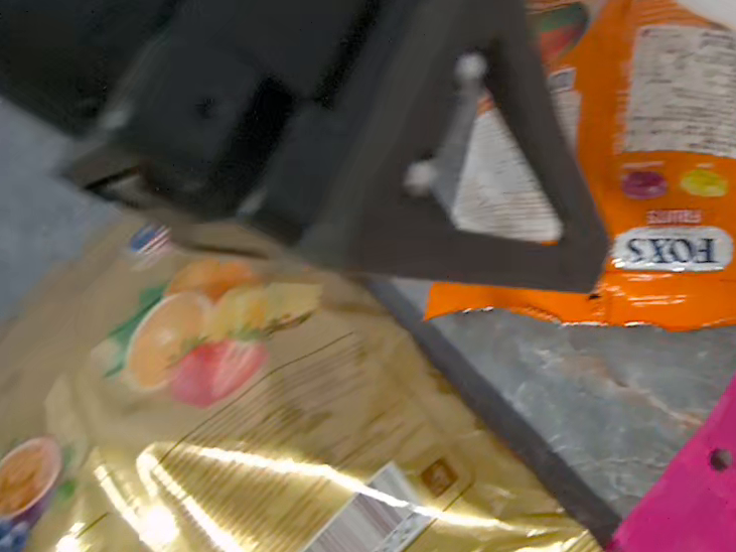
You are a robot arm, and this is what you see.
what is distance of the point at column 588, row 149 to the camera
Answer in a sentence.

In this image, the depth of the point at column 588, row 149 is roughly 25.4 cm.

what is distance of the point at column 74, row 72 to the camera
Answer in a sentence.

In this image, the depth of the point at column 74, row 72 is roughly 11.6 cm.

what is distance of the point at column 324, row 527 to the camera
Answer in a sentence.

In this image, the depth of the point at column 324, row 527 is roughly 23.7 cm.

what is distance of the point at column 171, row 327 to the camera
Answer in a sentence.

In this image, the depth of the point at column 171, row 327 is roughly 29.8 cm.

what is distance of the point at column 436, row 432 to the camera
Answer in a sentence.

In this image, the depth of the point at column 436, row 432 is roughly 24.0 cm.

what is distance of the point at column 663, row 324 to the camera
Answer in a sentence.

In this image, the depth of the point at column 663, row 324 is roughly 22.6 cm.

